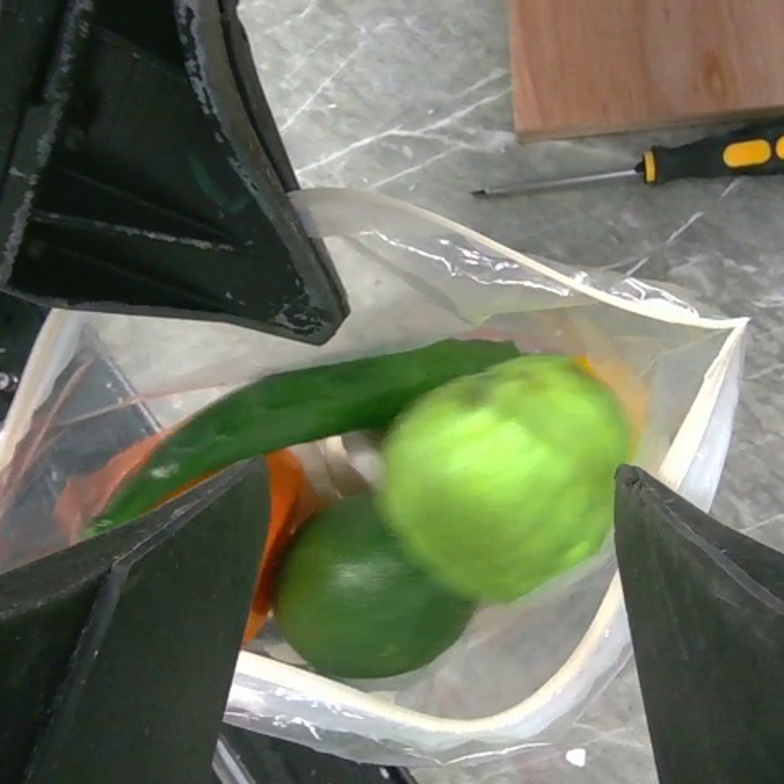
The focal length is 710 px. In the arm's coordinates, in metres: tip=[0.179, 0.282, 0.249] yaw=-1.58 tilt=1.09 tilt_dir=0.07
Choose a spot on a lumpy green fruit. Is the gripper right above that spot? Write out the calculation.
Lumpy green fruit: pixel (507, 448)
Spot straight below the gripper: (464, 490)
Offset right in the picture: about 0.011 m
Offset up in the picture: about 0.011 m
Picture right, in the arm's axes = (cos(yaw), sin(yaw)) = (cos(-1.58), sin(-1.58)) = (-0.009, -1.000)
Picture up, in the arm's axes = (-sin(yaw), cos(yaw)) = (1.000, -0.009)
Move = offset right * picture right + offset up * picture up = 0.011 * (-0.009, -1.000) + 0.011 * (1.000, -0.009) = (0.011, -0.011) m
Target = tip + move = (0.179, 0.282) + (0.011, -0.011) = (0.190, 0.271) m
Distance to move = sqrt(0.011^2 + (-0.011)^2) = 0.016 m
Lined up (within 0.02 m)? 0.016 < 0.02, so yes
